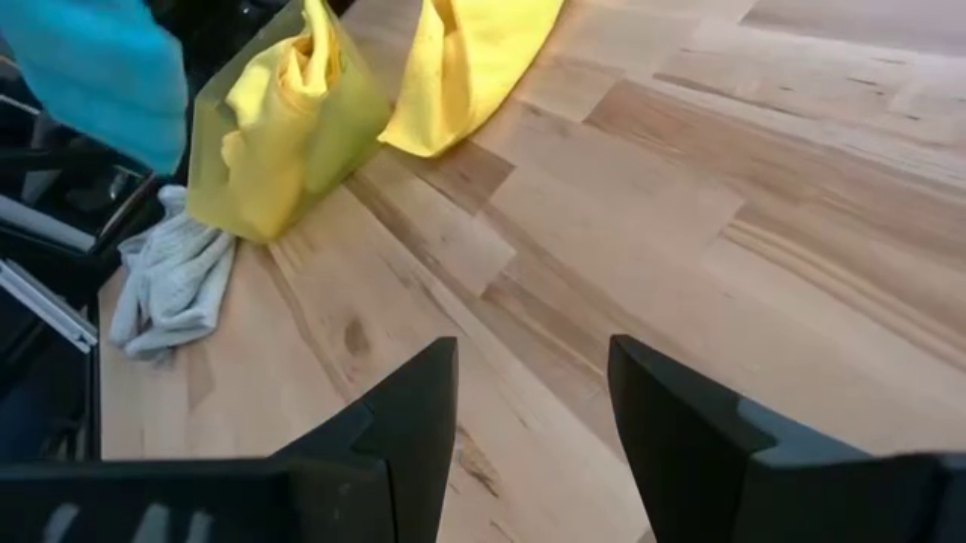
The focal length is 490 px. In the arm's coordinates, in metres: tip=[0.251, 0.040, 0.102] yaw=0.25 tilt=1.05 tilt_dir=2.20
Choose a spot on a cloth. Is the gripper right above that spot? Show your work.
Cloth: at (480, 36)
Going straight down, the gripper lands at: (677, 457)
Gap right in the picture ≈ -0.071 m
Gap up in the picture ≈ 0.303 m
Picture right, in the arm's axes = (cos(yaw), sin(yaw)) = (cos(0.25), sin(0.25)) = (0.969, 0.247)
Picture up, in the arm's axes = (-sin(yaw), cos(yaw)) = (-0.247, 0.969)
Move = gap right × picture right + gap up × picture up = -0.071 × (0.969, 0.247) + 0.303 × (-0.247, 0.969) = (-0.144, 0.276) m
Goal = tip + move = (0.251, 0.040) + (-0.144, 0.276) = (0.107, 0.316) m
Length of the move = √((-0.144)² + 0.276²) = 0.311 m
Lined up (within 0.02 m)? 0.311 ≥ 0.02, so no
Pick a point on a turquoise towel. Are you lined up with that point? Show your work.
Turquoise towel: at (98, 58)
Going straight down, the gripper lands at: (677, 457)
Gap right in the picture ≈ -0.247 m
Gap up in the picture ≈ 0.226 m
Picture right, in the arm's axes = (cos(yaw), sin(yaw)) = (cos(0.25), sin(0.25)) = (0.969, 0.247)
Picture up, in the arm's axes = (-sin(yaw), cos(yaw)) = (-0.247, 0.969)
Move = gap right × picture right + gap up × picture up = -0.247 × (0.969, 0.247) + 0.226 × (-0.247, 0.969) = (-0.295, 0.158) m
Goal = tip + move = (0.251, 0.040) + (-0.295, 0.158) = (-0.044, 0.198) m
Length of the move = √((-0.295)² + 0.158²) = 0.335 m
Lined up (within 0.02 m)? 0.335 ≥ 0.02, so no
